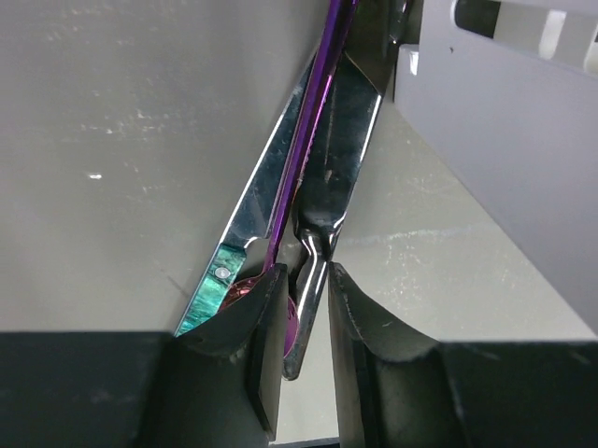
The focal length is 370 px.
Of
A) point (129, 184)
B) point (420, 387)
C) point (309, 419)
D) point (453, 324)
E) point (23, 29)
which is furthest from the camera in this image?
point (309, 419)

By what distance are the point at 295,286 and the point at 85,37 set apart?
115 millimetres

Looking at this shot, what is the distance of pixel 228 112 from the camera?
0.119 metres

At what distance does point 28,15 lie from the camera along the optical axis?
0.099 meters

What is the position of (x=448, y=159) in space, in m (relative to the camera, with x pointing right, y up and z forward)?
(0.033, 0.015, 0.082)

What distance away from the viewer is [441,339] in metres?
0.204

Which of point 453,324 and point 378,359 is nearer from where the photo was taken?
point 378,359

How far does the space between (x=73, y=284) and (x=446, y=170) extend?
163 mm

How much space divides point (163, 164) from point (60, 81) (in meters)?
0.038

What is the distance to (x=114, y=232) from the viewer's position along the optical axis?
0.470 feet

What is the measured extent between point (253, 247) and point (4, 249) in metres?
0.099

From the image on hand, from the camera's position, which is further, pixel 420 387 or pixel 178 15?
pixel 178 15

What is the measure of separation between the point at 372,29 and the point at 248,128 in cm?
4.9

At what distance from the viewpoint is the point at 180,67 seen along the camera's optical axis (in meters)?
0.110

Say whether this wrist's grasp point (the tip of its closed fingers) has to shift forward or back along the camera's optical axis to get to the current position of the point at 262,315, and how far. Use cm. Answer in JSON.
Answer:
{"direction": "back", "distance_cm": 5.9}

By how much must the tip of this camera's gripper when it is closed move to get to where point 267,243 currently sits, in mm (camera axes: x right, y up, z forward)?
(-16, 12, 1)

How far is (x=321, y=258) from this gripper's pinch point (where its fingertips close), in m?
0.009

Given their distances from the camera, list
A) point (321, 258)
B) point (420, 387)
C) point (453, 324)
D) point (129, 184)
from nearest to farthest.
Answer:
point (420, 387)
point (129, 184)
point (321, 258)
point (453, 324)

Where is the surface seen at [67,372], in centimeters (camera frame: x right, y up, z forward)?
(-2.1, -1.3, 3.2)

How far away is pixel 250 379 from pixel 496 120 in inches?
2.39

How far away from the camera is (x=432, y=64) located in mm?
88

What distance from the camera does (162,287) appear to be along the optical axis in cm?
16.3

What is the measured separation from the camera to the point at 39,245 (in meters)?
0.144

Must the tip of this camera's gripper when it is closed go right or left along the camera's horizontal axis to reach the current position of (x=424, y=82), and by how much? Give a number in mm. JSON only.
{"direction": "right", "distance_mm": 30}

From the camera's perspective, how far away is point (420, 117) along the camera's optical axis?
0.323ft

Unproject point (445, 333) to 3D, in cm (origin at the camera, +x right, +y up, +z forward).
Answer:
(7.8, -6.1, 20.1)

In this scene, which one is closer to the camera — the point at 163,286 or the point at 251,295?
the point at 251,295
